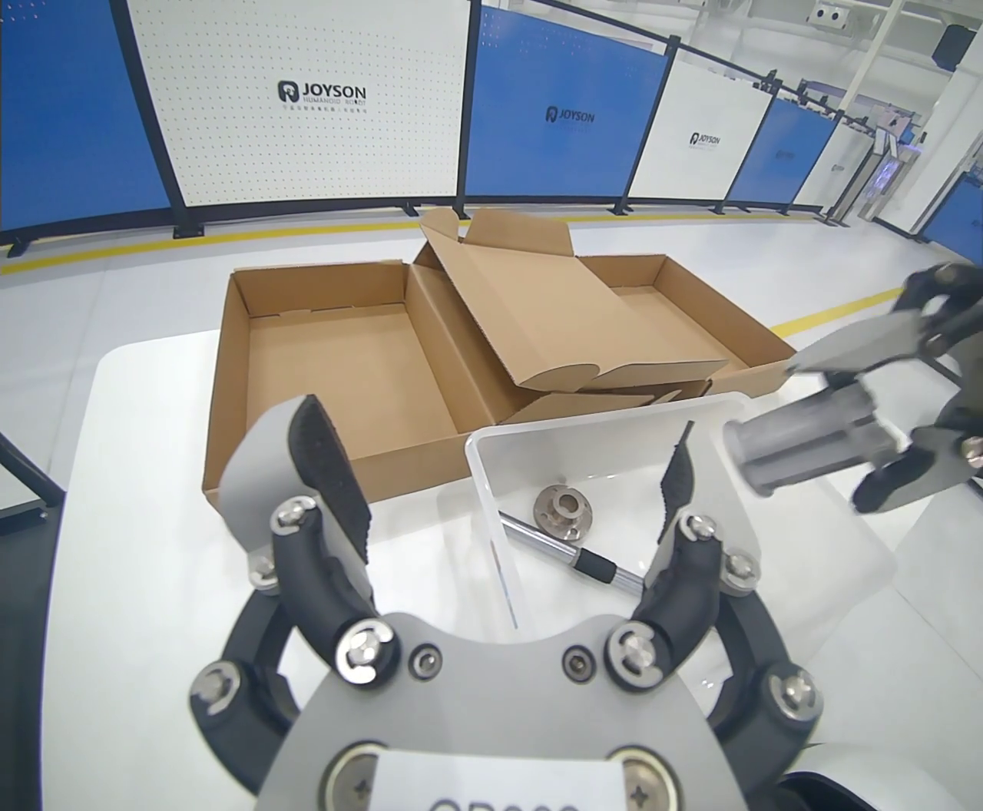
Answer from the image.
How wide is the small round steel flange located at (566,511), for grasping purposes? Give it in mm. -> The small round steel flange located at (566,511): about 56 mm.
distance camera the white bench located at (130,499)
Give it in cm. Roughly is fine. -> Estimated at 32 cm.
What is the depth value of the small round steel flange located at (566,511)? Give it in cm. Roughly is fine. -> Roughly 34 cm from the viewpoint.
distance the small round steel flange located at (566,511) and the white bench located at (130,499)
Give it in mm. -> It's about 405 mm.
